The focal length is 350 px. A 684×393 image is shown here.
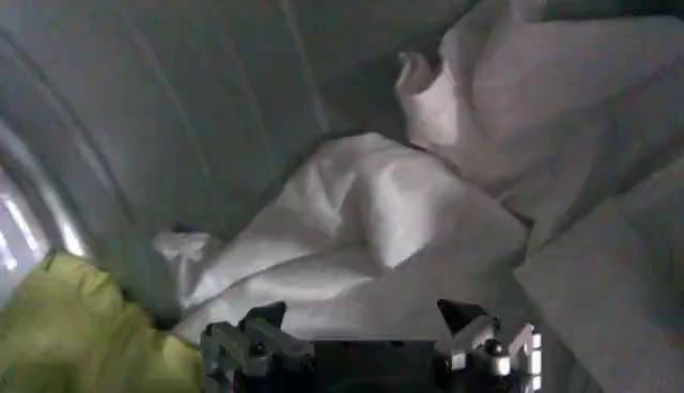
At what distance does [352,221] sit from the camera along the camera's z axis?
44.7cm

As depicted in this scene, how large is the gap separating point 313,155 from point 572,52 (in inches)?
11.50

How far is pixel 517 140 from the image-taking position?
0.358 meters

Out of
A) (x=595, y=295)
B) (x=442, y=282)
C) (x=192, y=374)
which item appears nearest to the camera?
(x=595, y=295)

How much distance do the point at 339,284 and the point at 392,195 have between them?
0.493 feet

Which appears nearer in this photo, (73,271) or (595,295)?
(595,295)

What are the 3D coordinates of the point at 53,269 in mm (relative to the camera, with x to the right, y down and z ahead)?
(-618, 147, 748)

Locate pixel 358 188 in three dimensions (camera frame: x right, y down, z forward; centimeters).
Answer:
(1.8, -1.5, 41.4)

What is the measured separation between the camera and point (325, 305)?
1.585 feet

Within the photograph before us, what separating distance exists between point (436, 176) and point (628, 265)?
188mm

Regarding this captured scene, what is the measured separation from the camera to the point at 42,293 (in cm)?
70.6

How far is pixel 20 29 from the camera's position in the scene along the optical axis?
568 mm

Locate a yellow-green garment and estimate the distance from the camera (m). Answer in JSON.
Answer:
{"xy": [64, 331], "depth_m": 0.673}

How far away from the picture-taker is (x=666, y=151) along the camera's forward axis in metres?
0.282

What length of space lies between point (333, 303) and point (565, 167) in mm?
318

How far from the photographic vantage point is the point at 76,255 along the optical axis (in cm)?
78.4

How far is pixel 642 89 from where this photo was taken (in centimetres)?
29.5

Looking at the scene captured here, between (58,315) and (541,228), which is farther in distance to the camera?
(58,315)
